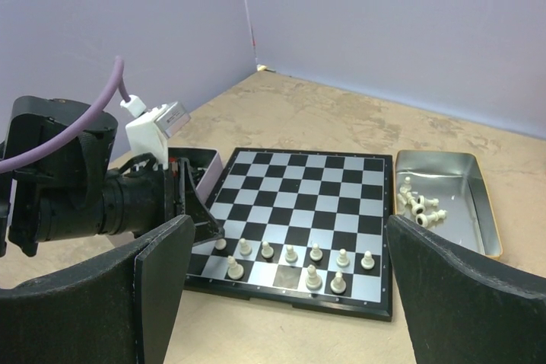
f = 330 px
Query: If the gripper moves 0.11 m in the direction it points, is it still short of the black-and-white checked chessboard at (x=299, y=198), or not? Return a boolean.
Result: true
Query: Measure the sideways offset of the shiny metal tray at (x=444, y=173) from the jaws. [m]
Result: Roughly 0.241 m to the right for the shiny metal tray at (x=444, y=173).
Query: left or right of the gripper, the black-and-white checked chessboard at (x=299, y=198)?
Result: That's right.
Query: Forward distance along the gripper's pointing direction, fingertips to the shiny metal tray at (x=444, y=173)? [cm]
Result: Looks like 26.1 cm.
